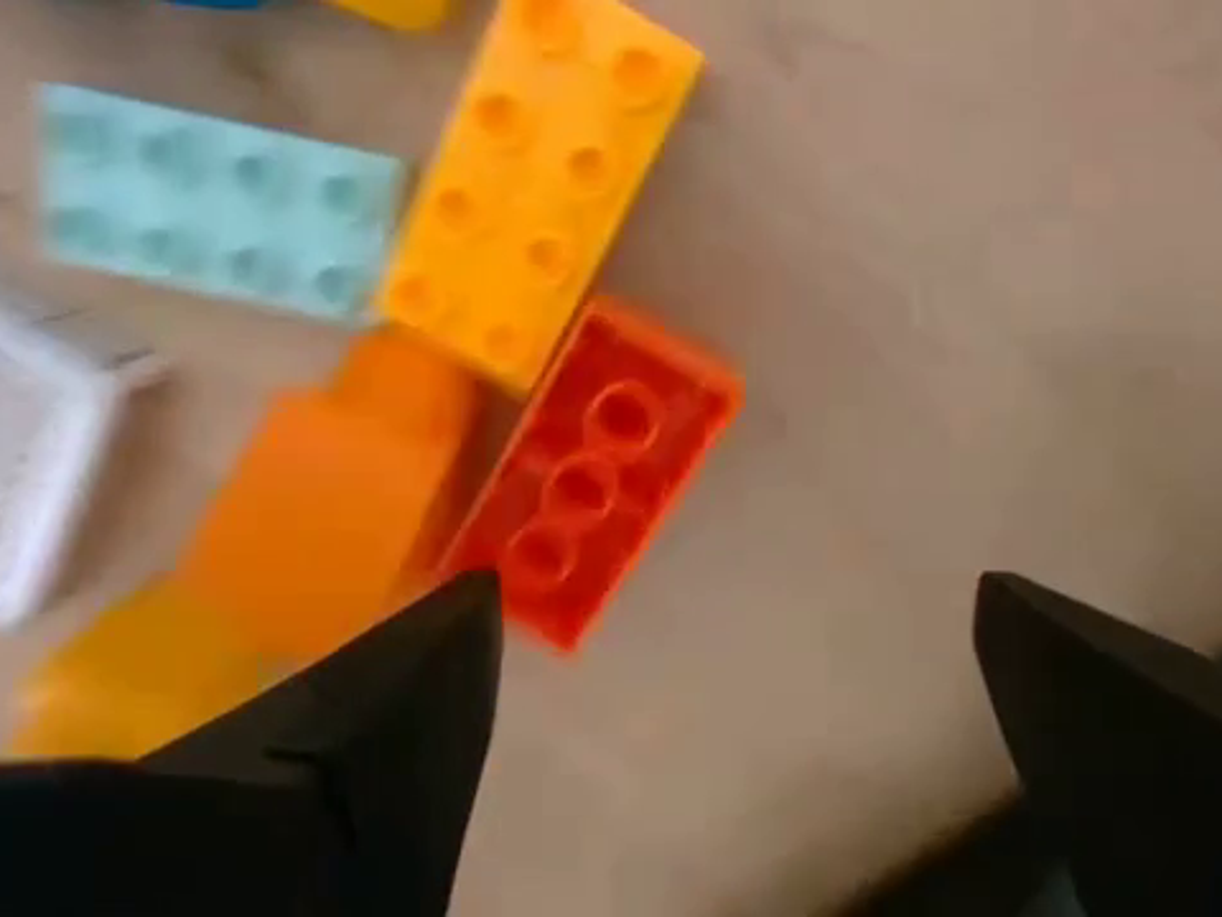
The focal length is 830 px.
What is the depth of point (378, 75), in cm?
14.4
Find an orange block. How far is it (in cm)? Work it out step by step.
Location: (304, 548)
Edges: (244, 450), (419, 554)
Size in the image = √((419 − 244)² + (554 − 450)²) = 204 px
True size ≈ 3.3 cm
Depth = focal length × true size ÷ size in the image = 830 × 3.3 ÷ 204 = 13.4 cm
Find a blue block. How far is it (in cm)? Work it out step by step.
Location: (210, 205)
Edges: (188, 289), (226, 120)
Size in the image = √((226 − 188)² + (289 − 120)²) = 173 px
True size ≈ 3.2 cm
Depth = focal length × true size ÷ size in the image = 830 × 3.2 ÷ 173 = 15.4 cm
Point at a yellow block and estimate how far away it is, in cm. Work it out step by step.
Location: (581, 72)
Edges: (447, 134), (616, 223)
Size in the image = √((616 − 447)² + (223 − 134)²) = 191 px
True size ≈ 2.9 cm
Depth = focal length × true size ÷ size in the image = 830 × 2.9 ÷ 191 = 12.6 cm
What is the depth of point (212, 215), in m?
0.148
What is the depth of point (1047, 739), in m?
0.090
